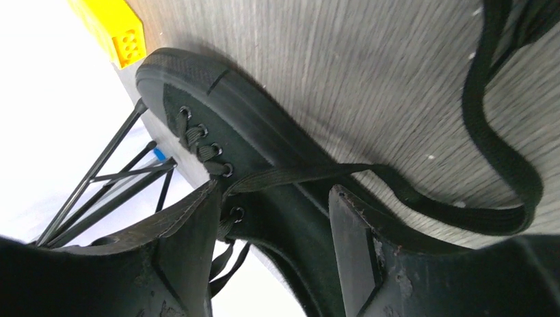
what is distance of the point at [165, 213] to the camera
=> 10.2 cm
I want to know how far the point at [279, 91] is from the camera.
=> 17.1 cm
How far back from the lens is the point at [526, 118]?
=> 8.3 cm
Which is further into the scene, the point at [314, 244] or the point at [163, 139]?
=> the point at [163, 139]
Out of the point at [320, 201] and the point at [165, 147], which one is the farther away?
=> the point at [165, 147]
